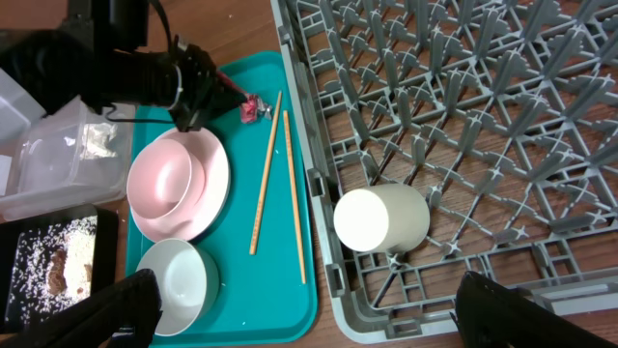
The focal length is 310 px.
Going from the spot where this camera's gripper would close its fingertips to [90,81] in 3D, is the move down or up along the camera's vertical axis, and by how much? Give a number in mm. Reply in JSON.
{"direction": "up", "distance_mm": 121}

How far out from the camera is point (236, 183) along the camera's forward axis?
461mm

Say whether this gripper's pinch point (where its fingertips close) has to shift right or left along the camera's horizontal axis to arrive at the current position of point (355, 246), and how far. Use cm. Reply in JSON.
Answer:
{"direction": "right", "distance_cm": 4.5}

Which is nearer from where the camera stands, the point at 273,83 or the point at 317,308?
the point at 317,308

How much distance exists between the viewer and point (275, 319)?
15.43 inches

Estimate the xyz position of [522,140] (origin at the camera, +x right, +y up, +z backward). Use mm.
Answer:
(231, 34, -331)

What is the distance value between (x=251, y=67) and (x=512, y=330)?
0.50 m

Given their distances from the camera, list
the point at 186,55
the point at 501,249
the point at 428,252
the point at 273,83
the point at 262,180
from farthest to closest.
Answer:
the point at 273,83 > the point at 262,180 > the point at 186,55 > the point at 428,252 > the point at 501,249

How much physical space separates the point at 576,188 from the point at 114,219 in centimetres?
62.1

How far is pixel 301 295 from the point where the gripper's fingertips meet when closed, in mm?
316

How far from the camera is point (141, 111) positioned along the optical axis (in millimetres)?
555

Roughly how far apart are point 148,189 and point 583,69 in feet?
1.88

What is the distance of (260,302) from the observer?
404 mm

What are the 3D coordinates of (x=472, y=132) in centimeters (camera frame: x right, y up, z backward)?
(15.8, 3.8, -29.7)

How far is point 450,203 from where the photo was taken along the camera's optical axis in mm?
355

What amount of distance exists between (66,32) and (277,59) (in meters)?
0.27

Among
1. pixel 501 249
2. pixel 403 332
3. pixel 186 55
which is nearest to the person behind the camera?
pixel 403 332

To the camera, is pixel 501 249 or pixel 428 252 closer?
pixel 501 249

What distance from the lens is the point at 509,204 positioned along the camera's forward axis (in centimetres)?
32.4

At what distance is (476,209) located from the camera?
0.34 meters

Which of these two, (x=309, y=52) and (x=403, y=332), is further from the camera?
(x=309, y=52)

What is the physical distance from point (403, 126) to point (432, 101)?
0.05 m

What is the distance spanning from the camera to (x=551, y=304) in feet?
0.76

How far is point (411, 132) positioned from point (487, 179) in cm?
12.4

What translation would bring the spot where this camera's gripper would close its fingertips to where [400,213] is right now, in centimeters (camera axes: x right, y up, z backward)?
(8.5, -0.2, -18.8)

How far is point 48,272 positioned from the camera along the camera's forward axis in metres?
0.54

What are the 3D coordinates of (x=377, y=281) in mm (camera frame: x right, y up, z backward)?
(80, -124, -355)
